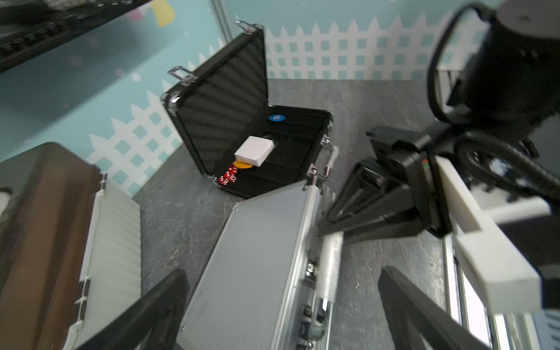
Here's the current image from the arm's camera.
<question>How much more must the gripper move forward for its fingers to be level with the handle at (325,142) (cm)?</question>
<answer>39.8 cm</answer>
<question>Could you work out how far sideways the hand must move to line up with the handle at (325,142) (cm)?</question>
<answer>10.5 cm right</answer>
<question>Is the tool tip left of the black case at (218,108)? True or false?</question>
<answer>False</answer>
